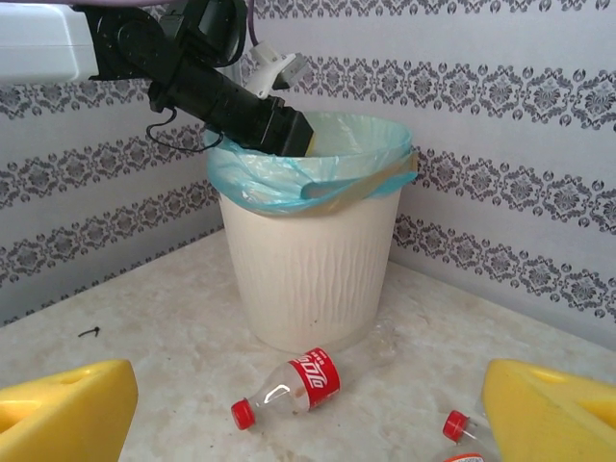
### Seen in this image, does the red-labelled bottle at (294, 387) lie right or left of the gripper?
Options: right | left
left

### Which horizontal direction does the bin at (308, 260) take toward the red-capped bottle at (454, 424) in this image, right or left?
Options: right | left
right

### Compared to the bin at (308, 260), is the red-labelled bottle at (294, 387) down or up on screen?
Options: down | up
down

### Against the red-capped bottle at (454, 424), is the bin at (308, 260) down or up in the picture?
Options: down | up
up

